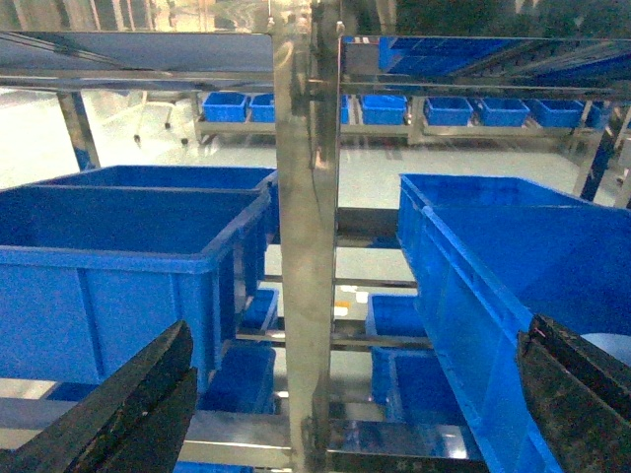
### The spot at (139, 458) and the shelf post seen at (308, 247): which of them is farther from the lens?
The shelf post seen at (308, 247), by depth.

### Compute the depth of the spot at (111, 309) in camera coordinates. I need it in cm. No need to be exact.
Somewhere near 42 cm.

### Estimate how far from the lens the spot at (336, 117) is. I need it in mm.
It's 236 mm away.

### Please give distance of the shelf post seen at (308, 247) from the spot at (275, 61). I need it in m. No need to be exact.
~0.12 m

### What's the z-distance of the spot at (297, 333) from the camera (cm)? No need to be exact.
32 cm.

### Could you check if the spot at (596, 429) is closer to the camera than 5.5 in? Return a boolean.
True

